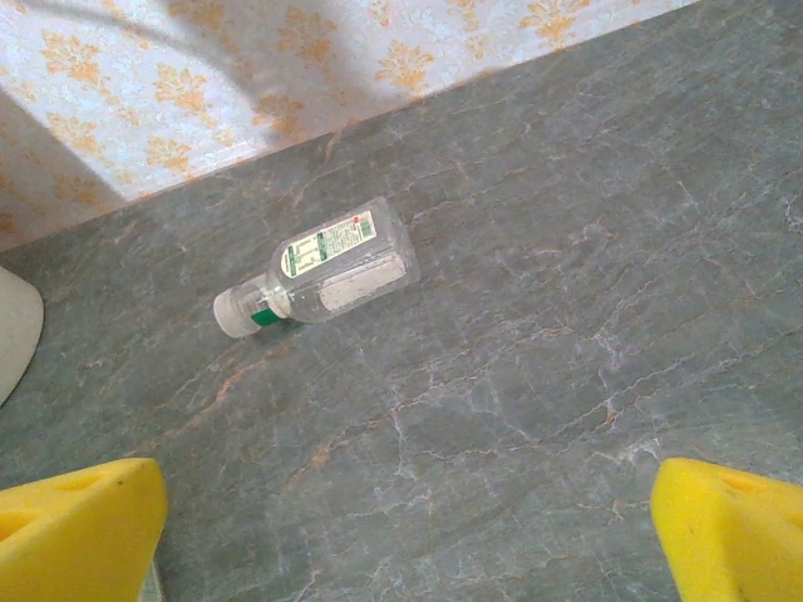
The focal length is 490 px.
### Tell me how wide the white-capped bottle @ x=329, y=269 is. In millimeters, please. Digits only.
72

